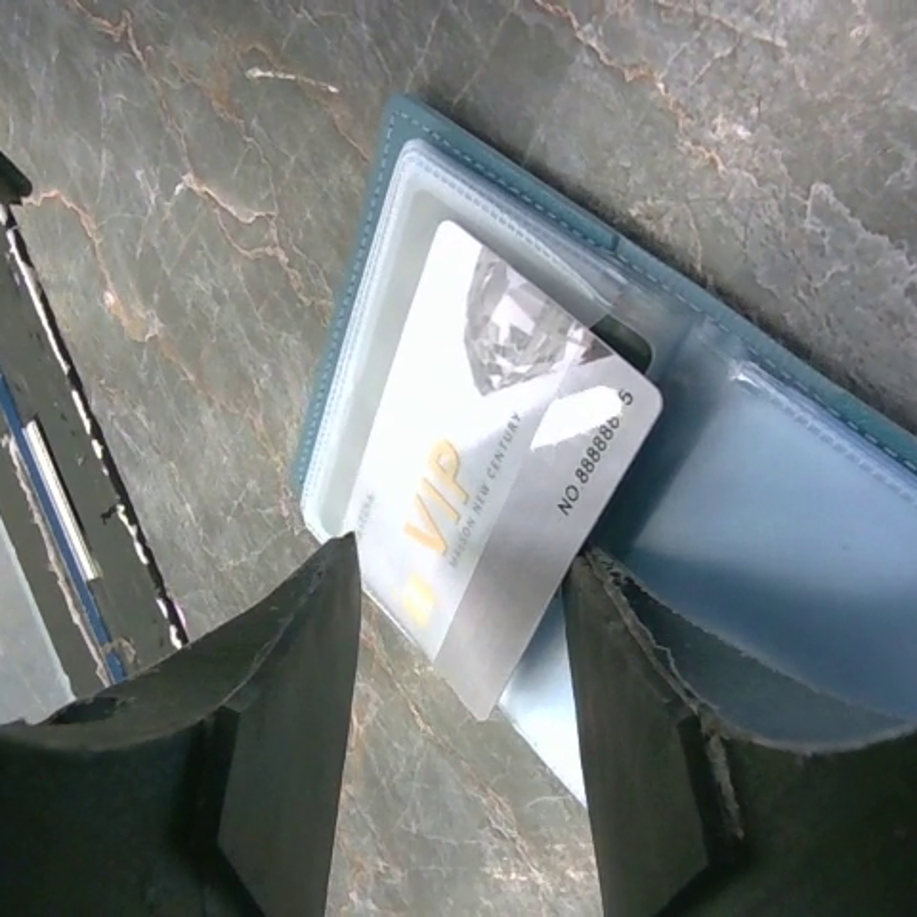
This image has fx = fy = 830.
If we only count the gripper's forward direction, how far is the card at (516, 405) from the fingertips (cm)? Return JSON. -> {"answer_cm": 1.6}
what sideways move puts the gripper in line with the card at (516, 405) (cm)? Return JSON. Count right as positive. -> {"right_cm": 1.0}
